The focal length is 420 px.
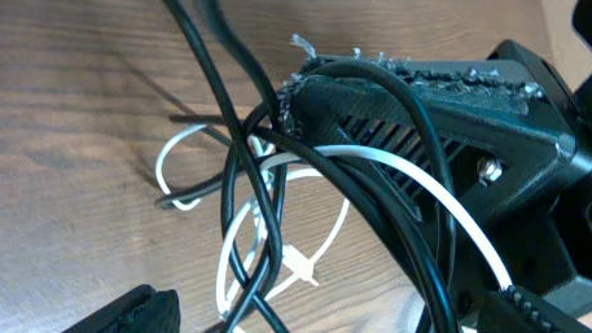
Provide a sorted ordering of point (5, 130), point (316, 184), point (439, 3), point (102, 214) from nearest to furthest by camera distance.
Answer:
point (5, 130) → point (102, 214) → point (316, 184) → point (439, 3)

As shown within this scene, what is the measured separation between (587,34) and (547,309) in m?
0.100

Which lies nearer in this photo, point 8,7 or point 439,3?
point 8,7

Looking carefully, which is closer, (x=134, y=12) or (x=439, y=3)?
(x=134, y=12)

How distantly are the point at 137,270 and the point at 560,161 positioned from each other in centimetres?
25.7

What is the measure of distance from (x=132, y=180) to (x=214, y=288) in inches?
3.79

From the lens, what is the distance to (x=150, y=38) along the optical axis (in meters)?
0.310

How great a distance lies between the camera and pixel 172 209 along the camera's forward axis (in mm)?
304

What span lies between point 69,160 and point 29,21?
87mm

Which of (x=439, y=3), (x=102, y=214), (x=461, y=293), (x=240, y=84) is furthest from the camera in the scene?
(x=439, y=3)

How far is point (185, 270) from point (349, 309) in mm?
162

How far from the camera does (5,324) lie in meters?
0.243

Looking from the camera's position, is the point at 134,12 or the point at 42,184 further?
the point at 134,12

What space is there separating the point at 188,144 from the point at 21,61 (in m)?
0.111

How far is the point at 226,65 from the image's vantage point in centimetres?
34.4

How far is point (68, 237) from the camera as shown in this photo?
10.42 inches

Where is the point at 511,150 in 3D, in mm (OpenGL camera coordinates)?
(62, 4, -116)

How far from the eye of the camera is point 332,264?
0.381 m

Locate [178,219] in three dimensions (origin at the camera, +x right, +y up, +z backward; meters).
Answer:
(-0.082, -0.037, -0.305)

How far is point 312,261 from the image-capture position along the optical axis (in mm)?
369

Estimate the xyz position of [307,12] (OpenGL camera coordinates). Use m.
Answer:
(0.012, 0.148, -0.403)

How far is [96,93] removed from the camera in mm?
284

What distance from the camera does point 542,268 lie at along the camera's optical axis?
0.119 metres
